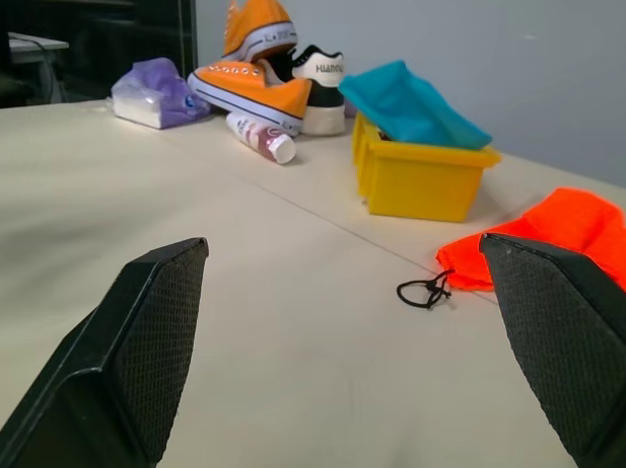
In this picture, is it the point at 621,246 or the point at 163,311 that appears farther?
the point at 621,246

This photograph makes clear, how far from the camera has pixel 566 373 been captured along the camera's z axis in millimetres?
71

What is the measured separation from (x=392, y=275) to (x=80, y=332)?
0.268 metres

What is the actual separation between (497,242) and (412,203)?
0.304 m

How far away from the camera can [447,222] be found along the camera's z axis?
1.314ft

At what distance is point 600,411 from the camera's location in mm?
64

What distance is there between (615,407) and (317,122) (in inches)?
22.39

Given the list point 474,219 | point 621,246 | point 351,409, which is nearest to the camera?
point 351,409

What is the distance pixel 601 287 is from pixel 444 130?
0.338 metres

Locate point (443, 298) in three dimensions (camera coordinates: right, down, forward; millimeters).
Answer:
(93, 46, 289)

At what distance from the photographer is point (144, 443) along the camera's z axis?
6.5cm

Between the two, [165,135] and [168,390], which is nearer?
[168,390]

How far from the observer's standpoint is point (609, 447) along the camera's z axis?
0.063 metres

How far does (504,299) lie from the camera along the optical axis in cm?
9.2

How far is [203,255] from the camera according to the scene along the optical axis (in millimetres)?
100

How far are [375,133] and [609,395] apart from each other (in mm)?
359

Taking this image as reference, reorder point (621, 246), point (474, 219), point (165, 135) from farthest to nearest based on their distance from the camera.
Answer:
point (165, 135) > point (474, 219) > point (621, 246)

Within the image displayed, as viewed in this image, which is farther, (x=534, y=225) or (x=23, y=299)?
(x=534, y=225)

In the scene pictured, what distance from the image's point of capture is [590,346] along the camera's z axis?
0.065 metres

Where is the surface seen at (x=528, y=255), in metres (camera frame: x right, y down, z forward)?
(0.044, 0.004, 0.083)

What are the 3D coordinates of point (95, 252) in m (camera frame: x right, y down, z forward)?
(-0.162, 0.014, 0.298)

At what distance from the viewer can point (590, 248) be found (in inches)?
12.54

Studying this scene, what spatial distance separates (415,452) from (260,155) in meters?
0.404
